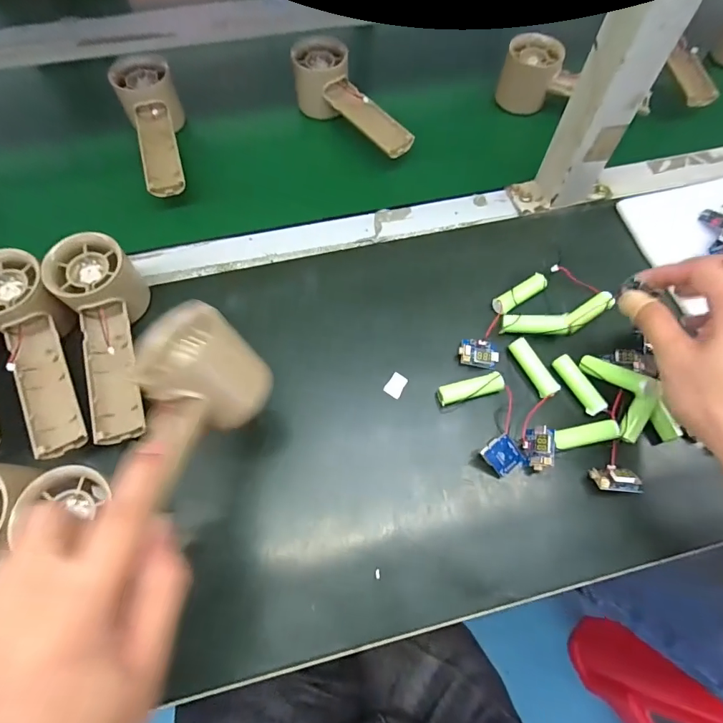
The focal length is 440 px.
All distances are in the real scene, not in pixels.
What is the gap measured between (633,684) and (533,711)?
211 millimetres

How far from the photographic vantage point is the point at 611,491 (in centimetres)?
31.2

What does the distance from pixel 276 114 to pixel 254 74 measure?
0.044 metres

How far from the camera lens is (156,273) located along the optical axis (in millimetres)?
387

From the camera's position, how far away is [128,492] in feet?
0.639

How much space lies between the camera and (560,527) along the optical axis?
0.308 m

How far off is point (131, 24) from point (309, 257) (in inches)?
18.10

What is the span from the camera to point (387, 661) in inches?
16.86

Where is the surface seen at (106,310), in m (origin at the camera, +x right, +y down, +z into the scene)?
(-0.192, -0.039, 0.330)

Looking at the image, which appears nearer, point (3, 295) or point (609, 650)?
point (3, 295)

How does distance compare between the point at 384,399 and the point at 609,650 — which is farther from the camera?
the point at 609,650

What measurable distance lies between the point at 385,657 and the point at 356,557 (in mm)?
207

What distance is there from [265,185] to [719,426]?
1.663ft

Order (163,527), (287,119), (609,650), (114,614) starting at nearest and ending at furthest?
1. (114,614)
2. (163,527)
3. (287,119)
4. (609,650)

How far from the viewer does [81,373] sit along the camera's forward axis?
316 mm

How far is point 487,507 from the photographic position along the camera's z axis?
1.025 ft

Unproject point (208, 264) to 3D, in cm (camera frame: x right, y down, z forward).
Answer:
(-13.8, -8.8, 39.6)

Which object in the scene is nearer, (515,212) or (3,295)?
(3,295)

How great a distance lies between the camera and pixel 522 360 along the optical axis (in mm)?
348

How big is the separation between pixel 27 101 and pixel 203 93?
0.705 metres

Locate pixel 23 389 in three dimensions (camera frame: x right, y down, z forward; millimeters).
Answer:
(-241, 20, 312)

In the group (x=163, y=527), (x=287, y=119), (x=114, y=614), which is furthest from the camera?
(x=287, y=119)

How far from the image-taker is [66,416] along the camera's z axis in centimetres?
31.1
